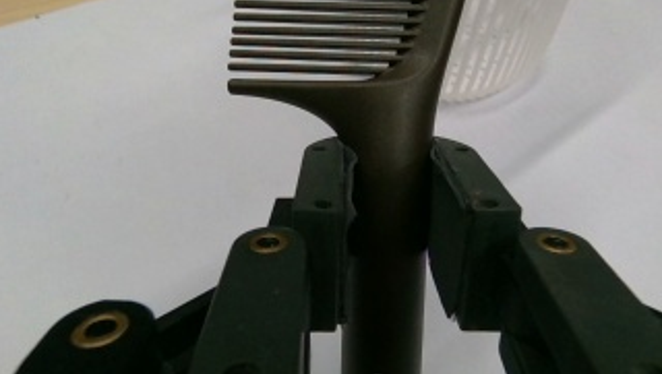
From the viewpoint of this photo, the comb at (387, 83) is 3.6 inches away.
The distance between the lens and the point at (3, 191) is 8.1 inches.
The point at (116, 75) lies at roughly 9.9 inches from the camera.
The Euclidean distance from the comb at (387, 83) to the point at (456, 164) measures 0.9 inches.
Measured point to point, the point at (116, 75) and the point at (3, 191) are 3.2 inches apart.
